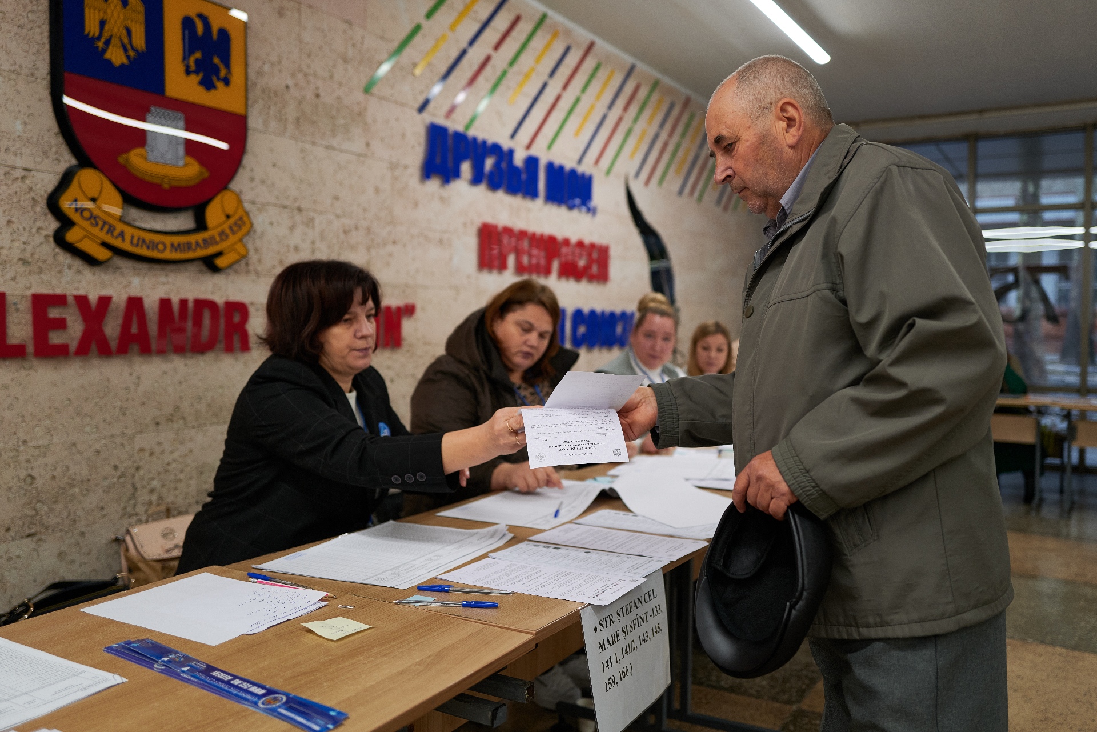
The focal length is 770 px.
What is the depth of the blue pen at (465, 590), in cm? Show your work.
Opposite edges: (416, 587), (512, 592)
True size parallel to the image plane ≈ 18.9 cm
Size in the image = √((512 − 416)² + (592 − 587)²) = 96 px
Depth = focal length × true size ÷ size in the image = 770 × 18.9 ÷ 96 = 151.6 cm
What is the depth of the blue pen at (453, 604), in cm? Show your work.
Opposite edges: (394, 602), (498, 605)
True size parallel to the image plane ≈ 19.3 cm
Size in the image = √((498 − 394)² + (605 − 602)²) = 104 px
Depth = focal length × true size ÷ size in the image = 770 × 19.3 ÷ 104 = 142.9 cm
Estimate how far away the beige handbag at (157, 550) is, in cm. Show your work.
Opposite edges: (192, 514), (132, 586)
True size parallel to the image plane ≈ 34.2 cm
Size in the image = √((192 − 132)² + (586 − 514)²) = 94 px
Depth = focal length × true size ÷ size in the image = 770 × 34.2 ÷ 94 = 280.1 cm
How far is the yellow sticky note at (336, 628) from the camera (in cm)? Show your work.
Opposite edges: (302, 624), (370, 627)
True size parallel to the image plane ≈ 11.4 cm
Size in the image = √((370 − 302)² + (627 − 624)²) = 68 px
Depth = focal length × true size ÷ size in the image = 770 × 11.4 ÷ 68 = 129.1 cm
